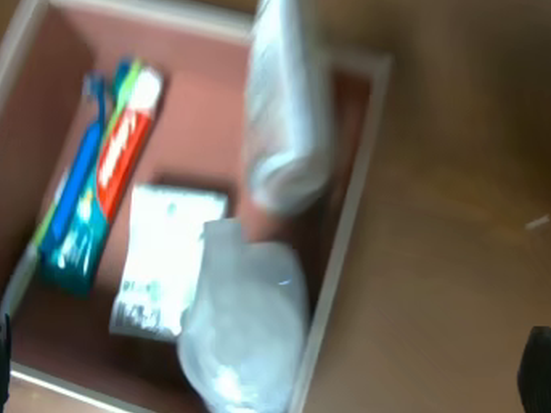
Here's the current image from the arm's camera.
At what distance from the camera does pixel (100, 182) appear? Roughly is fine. approximately 31 cm
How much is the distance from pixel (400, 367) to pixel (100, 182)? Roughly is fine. approximately 21 cm
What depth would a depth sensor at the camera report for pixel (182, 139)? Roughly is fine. approximately 34 cm
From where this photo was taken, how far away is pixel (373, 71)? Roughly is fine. approximately 25 cm
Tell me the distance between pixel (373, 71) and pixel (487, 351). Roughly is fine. approximately 18 cm
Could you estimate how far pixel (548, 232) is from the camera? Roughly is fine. approximately 33 cm
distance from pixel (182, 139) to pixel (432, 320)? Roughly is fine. approximately 19 cm
